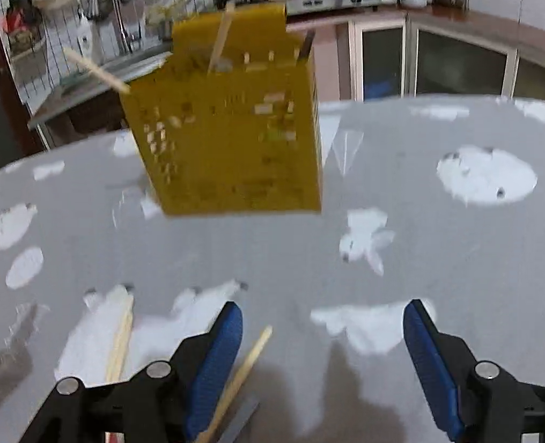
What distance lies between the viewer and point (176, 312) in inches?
8.81

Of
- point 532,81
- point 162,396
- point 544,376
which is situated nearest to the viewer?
point 162,396

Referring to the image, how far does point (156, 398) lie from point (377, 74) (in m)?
1.491

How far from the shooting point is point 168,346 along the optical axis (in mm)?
204

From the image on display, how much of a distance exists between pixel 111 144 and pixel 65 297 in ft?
0.906

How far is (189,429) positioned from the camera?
2.53 inches

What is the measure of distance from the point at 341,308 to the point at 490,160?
0.233 m

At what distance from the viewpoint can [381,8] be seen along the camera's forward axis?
3.844 ft

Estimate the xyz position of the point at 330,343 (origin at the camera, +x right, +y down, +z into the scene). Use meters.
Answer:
(0.034, 0.074, 0.189)

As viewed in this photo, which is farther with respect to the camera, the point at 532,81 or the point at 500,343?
the point at 532,81

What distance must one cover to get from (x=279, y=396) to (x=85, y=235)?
0.847 ft

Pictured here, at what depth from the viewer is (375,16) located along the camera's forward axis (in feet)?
3.635

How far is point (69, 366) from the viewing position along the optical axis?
20.0cm

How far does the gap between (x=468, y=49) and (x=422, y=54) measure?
10.32 inches

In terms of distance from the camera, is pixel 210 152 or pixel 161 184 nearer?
pixel 210 152

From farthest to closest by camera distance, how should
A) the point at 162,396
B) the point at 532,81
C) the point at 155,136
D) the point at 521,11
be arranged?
the point at 521,11 → the point at 532,81 → the point at 155,136 → the point at 162,396

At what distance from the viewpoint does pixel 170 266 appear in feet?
0.849

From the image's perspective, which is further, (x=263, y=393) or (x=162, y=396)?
(x=263, y=393)

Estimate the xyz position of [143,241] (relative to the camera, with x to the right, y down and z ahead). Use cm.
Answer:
(-11.9, 1.8, 28.8)

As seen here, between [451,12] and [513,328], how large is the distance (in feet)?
5.189

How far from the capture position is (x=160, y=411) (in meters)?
0.064

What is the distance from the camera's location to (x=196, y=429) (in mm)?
68

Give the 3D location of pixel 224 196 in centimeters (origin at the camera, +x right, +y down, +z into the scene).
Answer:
(-4.2, -2.1, 28.3)
